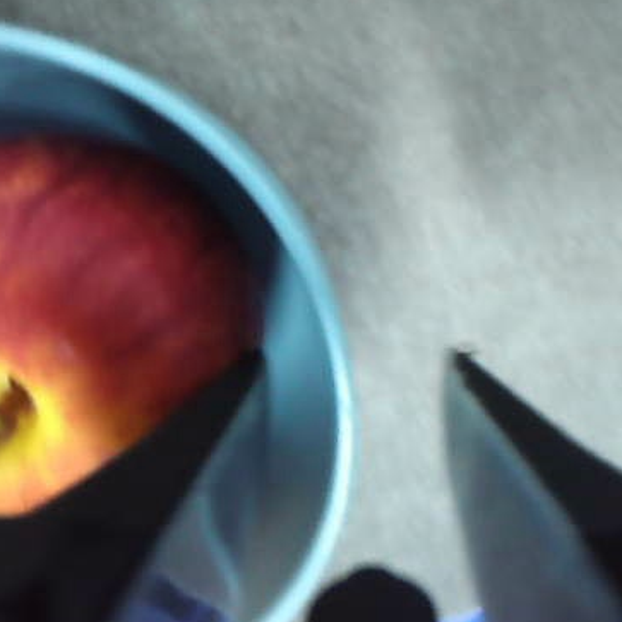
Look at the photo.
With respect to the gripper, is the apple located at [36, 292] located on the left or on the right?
left
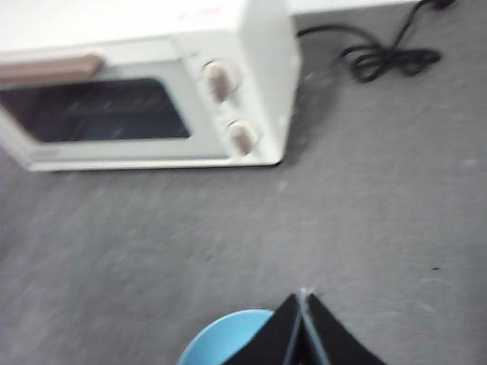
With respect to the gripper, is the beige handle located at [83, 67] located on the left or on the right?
left
